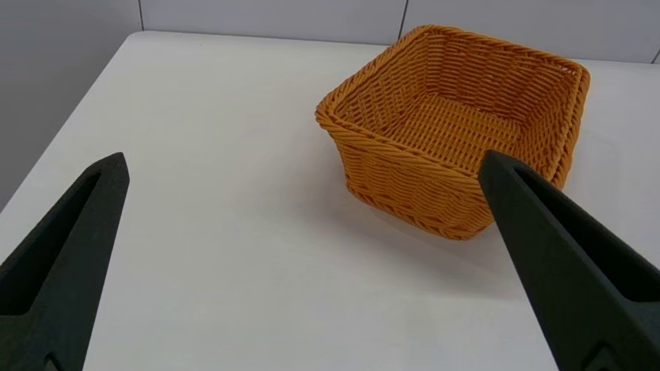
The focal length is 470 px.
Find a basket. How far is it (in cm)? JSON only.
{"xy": [453, 124], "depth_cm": 54.9}
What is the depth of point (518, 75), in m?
0.530
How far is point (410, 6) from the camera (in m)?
0.689
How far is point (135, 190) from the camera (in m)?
0.429
